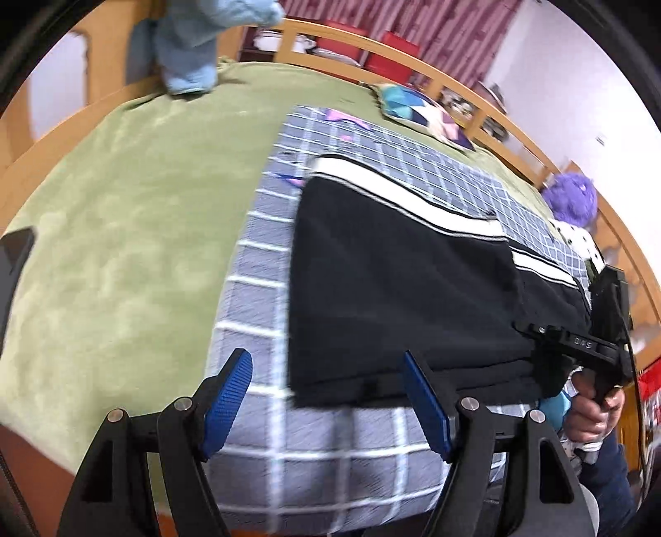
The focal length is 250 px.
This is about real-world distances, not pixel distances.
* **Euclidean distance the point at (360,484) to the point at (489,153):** 136.5 cm
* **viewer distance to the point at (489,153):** 93.2 cm
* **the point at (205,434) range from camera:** 6.0 cm
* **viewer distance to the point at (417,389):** 9.1 cm
